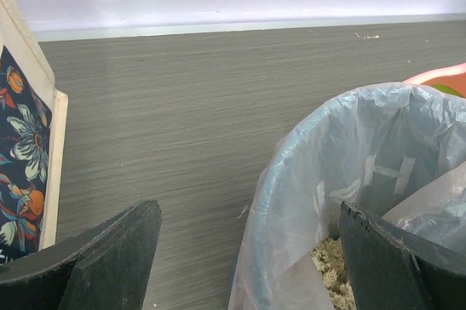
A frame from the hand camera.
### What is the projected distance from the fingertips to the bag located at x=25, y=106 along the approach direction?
Roughly 18.7 cm ahead of the tips.

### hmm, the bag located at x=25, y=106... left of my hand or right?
Left for the bag located at x=25, y=106.

